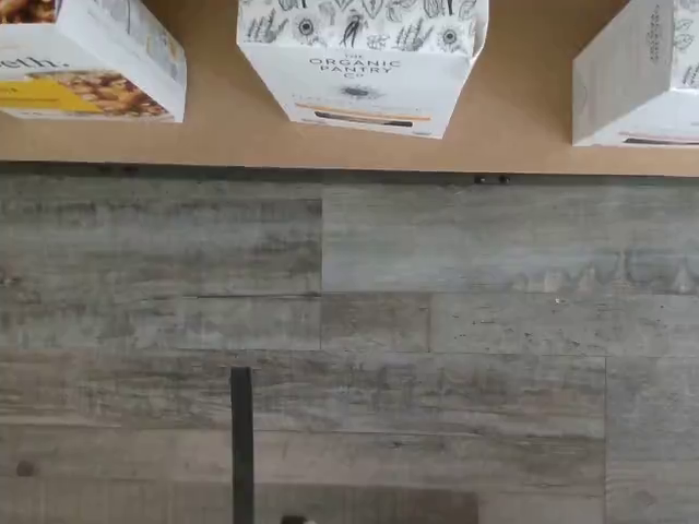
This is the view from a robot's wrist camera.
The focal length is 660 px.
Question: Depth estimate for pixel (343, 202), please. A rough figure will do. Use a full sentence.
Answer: In this image, the depth of pixel (343, 202) is roughly 58 cm.

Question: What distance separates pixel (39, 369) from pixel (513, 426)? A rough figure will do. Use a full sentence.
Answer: Going straight from pixel (39, 369) to pixel (513, 426) covers 42 cm.

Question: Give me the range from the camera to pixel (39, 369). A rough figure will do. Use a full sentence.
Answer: Looking through the camera, pixel (39, 369) is about 60 cm away.

